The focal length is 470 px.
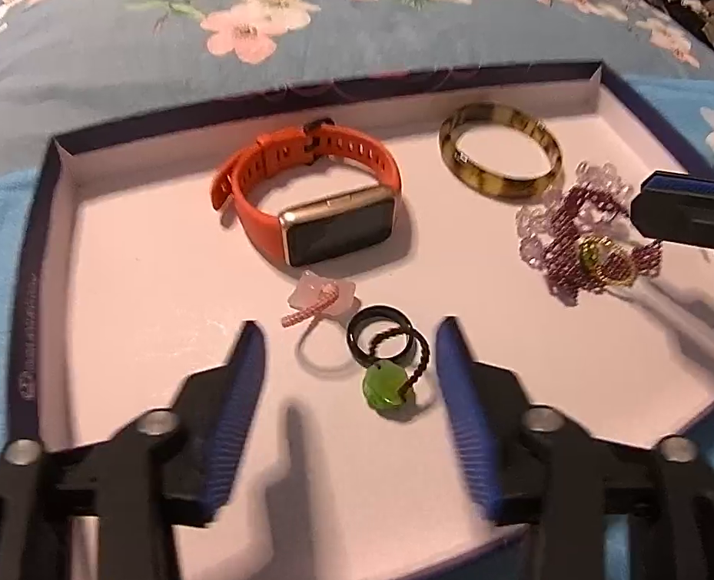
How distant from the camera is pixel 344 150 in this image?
0.20 meters

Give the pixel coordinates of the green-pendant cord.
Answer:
(390, 369)

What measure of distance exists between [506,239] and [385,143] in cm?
7.4

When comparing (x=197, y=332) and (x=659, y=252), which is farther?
(x=659, y=252)

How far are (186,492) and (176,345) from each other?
93mm

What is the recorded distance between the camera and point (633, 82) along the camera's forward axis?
26.1cm

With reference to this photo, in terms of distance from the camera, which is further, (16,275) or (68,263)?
(68,263)

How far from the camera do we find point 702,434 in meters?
0.14

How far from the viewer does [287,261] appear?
16.8cm

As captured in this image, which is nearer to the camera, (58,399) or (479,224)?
(58,399)

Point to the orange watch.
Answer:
(312, 197)

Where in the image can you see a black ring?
(380, 327)

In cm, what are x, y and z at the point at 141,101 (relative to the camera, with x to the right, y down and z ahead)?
(-17.3, -14.5, 32.7)

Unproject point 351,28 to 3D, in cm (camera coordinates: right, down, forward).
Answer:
(-0.5, -25.0, 40.6)

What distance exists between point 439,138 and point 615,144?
4.34 inches

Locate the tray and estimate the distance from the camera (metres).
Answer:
(35,270), 0.139 metres

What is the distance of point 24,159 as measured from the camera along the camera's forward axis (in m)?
0.29

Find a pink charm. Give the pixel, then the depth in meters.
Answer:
(320, 298), 0.161 meters

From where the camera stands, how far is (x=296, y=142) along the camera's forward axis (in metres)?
0.19

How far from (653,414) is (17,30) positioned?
621 mm

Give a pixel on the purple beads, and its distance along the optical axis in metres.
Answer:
(582, 246), 0.176 metres

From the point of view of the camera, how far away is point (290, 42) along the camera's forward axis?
374mm

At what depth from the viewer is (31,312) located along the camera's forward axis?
0.13m
